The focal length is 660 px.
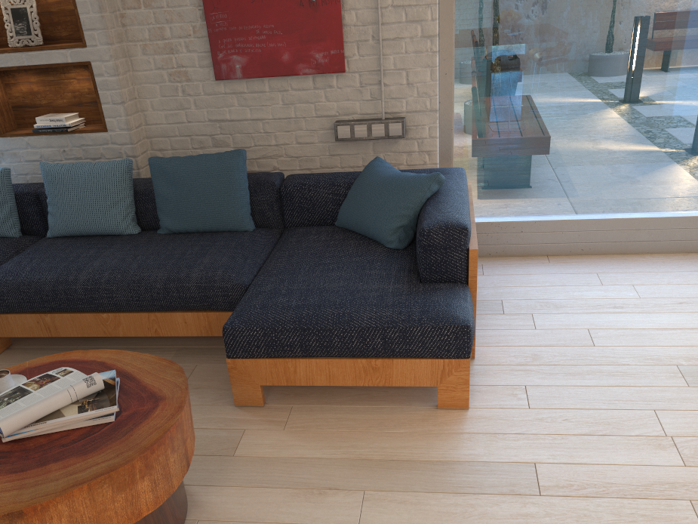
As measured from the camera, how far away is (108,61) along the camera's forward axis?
12.7 ft

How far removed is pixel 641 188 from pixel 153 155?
115 inches

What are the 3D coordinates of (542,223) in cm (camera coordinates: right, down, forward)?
(117, -23, 407)

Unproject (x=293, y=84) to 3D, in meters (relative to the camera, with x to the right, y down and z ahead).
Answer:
(-0.31, -0.98, 3.95)

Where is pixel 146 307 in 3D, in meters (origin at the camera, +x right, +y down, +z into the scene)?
(-0.97, 0.22, 3.16)

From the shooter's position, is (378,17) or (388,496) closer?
(388,496)

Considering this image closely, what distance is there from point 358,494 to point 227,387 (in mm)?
970

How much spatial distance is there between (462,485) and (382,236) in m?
1.38

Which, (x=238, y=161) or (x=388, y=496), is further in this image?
(x=238, y=161)

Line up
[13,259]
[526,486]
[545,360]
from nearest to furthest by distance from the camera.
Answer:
[526,486]
[545,360]
[13,259]

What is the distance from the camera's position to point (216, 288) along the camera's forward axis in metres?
3.08

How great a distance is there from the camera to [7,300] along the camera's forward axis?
324 centimetres

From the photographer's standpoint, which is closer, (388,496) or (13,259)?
(388,496)

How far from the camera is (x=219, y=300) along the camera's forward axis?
3.09m

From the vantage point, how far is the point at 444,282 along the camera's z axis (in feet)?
9.50

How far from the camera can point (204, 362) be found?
3171 mm

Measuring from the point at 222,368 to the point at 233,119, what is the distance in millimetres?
1636

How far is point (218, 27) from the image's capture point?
3.86 meters

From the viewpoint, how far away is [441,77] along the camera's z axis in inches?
152

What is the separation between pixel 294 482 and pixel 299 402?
0.53 metres

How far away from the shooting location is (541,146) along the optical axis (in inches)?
157

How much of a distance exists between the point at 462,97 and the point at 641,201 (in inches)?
48.3

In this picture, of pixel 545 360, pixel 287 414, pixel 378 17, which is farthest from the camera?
pixel 378 17
